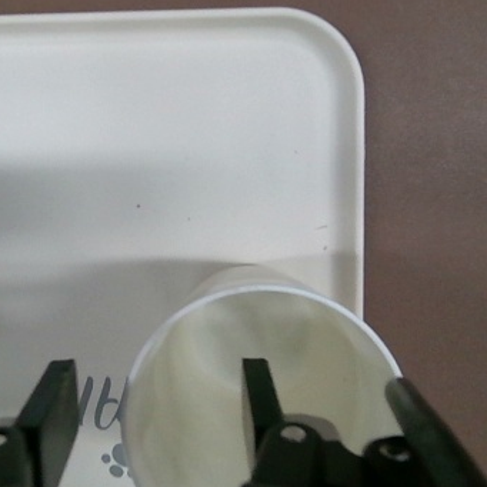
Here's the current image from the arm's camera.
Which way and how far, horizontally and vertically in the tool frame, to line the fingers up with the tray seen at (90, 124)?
Go 3.1 centimeters to the left and 7.6 centimeters up.
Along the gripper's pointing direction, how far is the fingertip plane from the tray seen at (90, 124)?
Still 7.3 centimeters.
